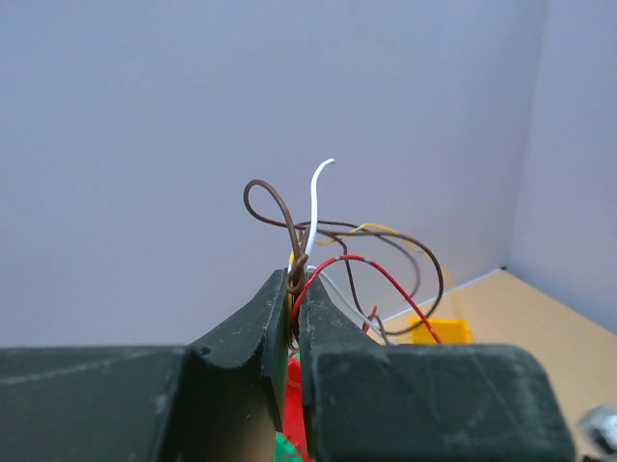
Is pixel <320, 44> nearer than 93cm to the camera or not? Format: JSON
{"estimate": true}
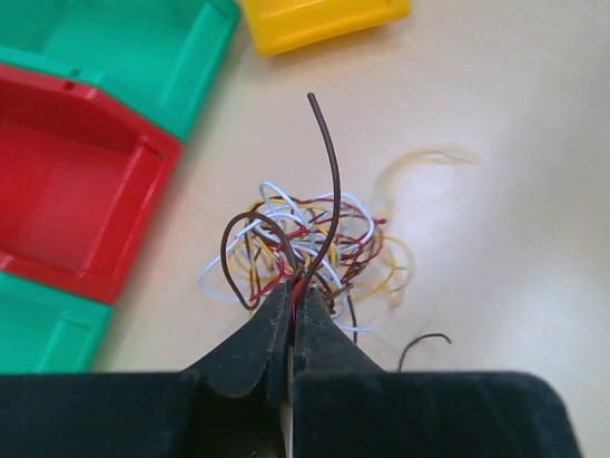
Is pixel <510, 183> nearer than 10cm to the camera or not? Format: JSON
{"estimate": false}
